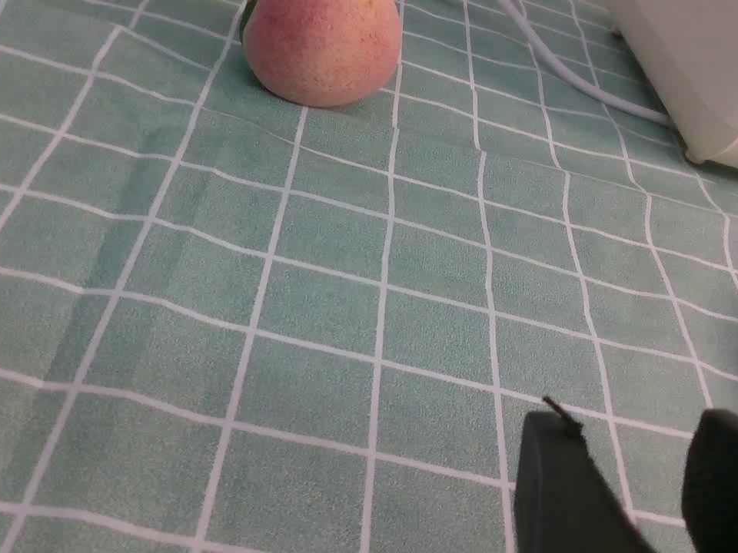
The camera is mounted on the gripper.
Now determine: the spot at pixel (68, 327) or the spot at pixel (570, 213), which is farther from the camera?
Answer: spot at pixel (570, 213)
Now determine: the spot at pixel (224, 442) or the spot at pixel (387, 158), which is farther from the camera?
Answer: spot at pixel (387, 158)
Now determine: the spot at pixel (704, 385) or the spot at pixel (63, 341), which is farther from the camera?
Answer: spot at pixel (704, 385)
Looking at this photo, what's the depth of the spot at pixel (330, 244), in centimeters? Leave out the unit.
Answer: 28.0
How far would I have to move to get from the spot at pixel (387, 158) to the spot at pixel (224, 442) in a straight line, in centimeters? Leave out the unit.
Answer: 17.3
